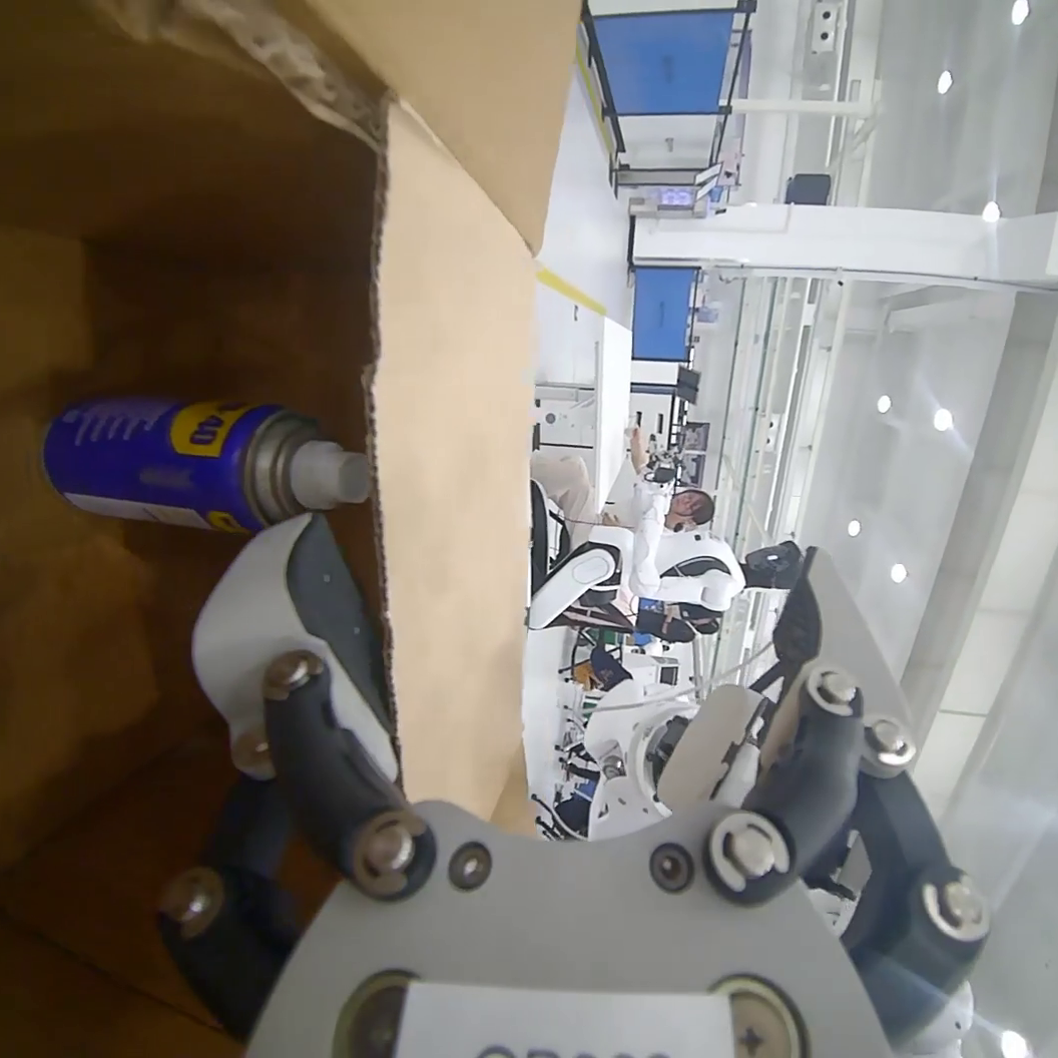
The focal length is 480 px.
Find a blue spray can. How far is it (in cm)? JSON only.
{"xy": [168, 465], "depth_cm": 13.9}
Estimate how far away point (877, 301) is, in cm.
597.8
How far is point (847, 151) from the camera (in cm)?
528.7
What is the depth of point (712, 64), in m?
3.195
